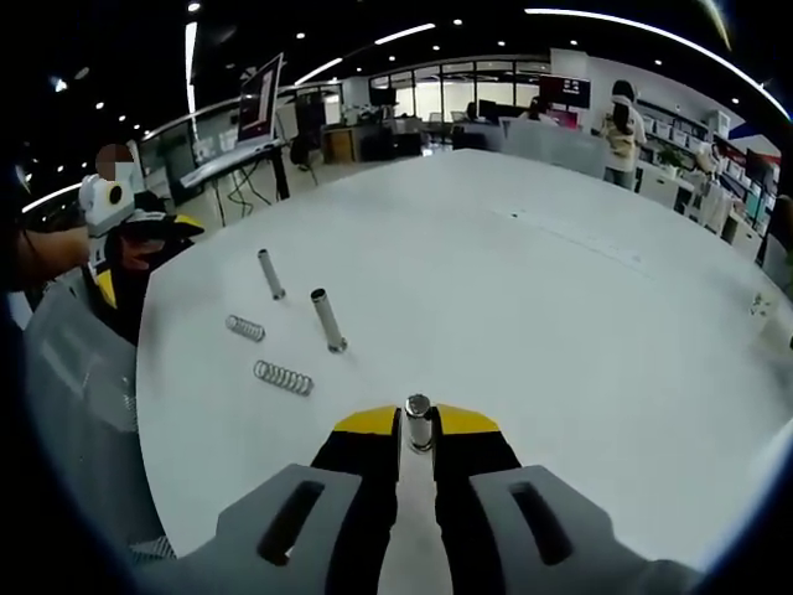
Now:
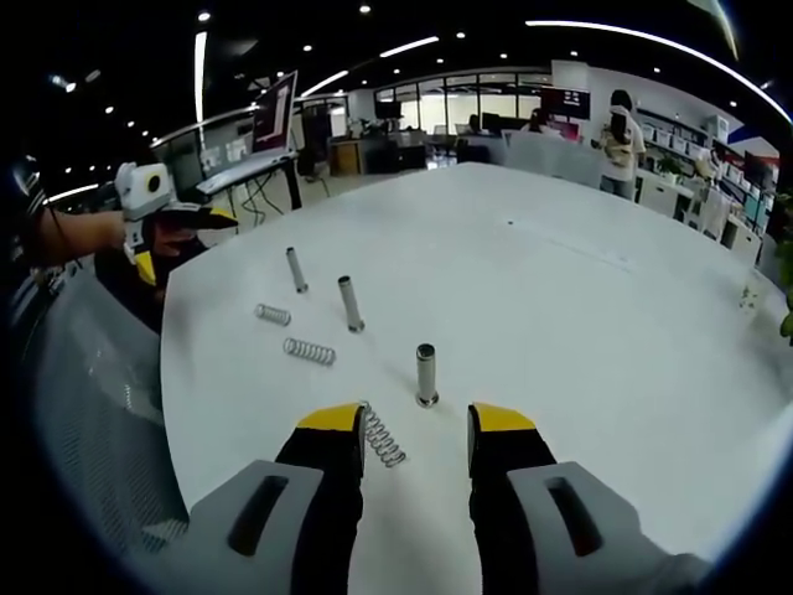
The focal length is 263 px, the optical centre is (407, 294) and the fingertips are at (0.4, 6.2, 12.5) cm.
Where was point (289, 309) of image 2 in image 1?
[262, 323]
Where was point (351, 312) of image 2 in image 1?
[329, 331]
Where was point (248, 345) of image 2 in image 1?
[219, 363]
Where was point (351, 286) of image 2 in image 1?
[327, 302]
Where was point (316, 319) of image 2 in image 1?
[294, 330]
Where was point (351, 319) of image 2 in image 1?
[330, 337]
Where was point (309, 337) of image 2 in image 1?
[284, 359]
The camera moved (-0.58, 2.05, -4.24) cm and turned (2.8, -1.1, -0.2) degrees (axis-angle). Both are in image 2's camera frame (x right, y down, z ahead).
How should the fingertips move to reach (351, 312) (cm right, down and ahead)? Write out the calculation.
Same point in image 1: (329, 331)
Lens distortion: small
With the camera's turn undone = (329, 331) rotated by (-2.8, 1.1, 0.2) degrees = (334, 344)
Shift in y = 344 - 312 = 32 px
Pixels from centre = 344 - 294 = 50 px
Depth = (focal length × move down - pixels from centre × move ahead) / shift = (263 × 2.05 - 50 × (-4.24)) / 32 = (539.15 - (-212)) / 32 = 751.15 / 32 = 23.5 cm
Right of the camera = (x - centre x) × depth / focal length = (351 - 407) × 23.5 / 263 = -5.0 cm
Down from the camera = (y - centre y) × depth / focal length = (312 - 294) × 23.5 / 263 = 1.6 cm
Offset = (right, down, depth) - fingertips = (-5.0, 1.6, 23.5) - (0.4, 6.2, 12.5) = (-5.4, -4.6, 11.0) cm
If I closed now, would that point be between the fingertips? no
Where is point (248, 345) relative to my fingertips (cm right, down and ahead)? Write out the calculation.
Same point in image 1: (219, 363)
Lens distortion: too large to triangulate
Depth ≈ 24.2 cm
Right of the camera ≈ -17.1 cm
Down from the camera ≈ 5.5 cm
Offset = (right, down, depth) - fingertips = (-17.1, 5.5, 24.2) - (0.4, 6.2, 12.5) = (-17.5, -0.7, 11.7) cm
If I closed now, would that point be between the fingertips? no
